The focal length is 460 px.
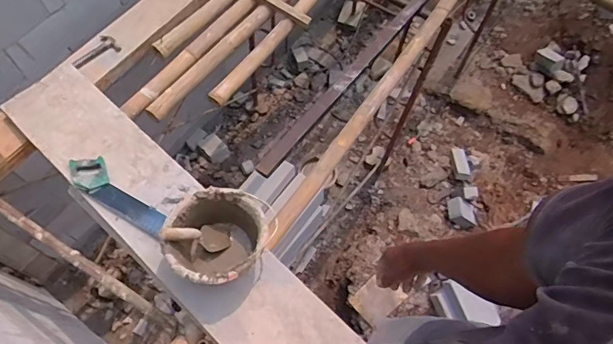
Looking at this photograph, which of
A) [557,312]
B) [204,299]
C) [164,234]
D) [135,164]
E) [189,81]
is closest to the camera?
[557,312]

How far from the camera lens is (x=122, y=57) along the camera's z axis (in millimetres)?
2082

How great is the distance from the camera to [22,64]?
225.1cm

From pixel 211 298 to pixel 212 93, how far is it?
1016 mm

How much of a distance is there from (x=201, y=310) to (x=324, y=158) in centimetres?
76.7

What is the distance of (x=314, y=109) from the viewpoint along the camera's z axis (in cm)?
202.7

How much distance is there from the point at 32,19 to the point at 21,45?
0.456 feet

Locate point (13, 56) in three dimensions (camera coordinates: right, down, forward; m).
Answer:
(-1.410, -0.556, 2.194)

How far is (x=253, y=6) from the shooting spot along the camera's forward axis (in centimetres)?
227.4

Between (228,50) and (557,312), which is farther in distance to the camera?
(228,50)

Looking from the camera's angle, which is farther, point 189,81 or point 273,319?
point 189,81

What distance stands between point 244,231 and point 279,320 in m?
0.31

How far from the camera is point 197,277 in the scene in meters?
1.29

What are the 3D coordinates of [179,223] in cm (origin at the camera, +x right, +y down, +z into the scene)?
(-39.3, 16.0, 140.6)

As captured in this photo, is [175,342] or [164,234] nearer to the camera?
[164,234]

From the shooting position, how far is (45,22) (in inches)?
88.30

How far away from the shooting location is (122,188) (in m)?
1.66

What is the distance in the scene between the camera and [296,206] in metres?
1.76

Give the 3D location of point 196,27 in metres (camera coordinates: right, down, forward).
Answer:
(-0.526, -0.690, 2.173)

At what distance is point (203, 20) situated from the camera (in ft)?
7.20

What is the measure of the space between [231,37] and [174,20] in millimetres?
280

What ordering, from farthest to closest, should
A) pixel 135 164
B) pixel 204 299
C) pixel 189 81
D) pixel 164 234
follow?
pixel 189 81, pixel 135 164, pixel 204 299, pixel 164 234

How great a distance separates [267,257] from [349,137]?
698mm
